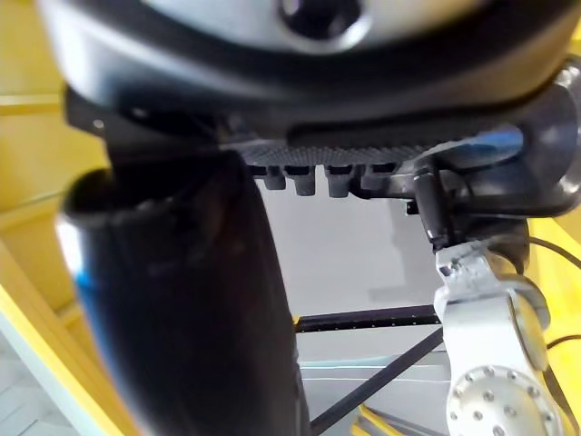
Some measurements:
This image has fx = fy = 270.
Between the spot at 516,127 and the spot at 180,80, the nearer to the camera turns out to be the spot at 180,80.
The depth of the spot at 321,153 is 70mm.
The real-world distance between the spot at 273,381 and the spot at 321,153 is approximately 59mm.
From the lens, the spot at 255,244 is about 61mm away.
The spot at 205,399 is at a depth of 57mm.
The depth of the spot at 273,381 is 68mm.
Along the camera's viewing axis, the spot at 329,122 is 57mm out.
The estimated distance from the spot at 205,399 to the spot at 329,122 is 63mm.
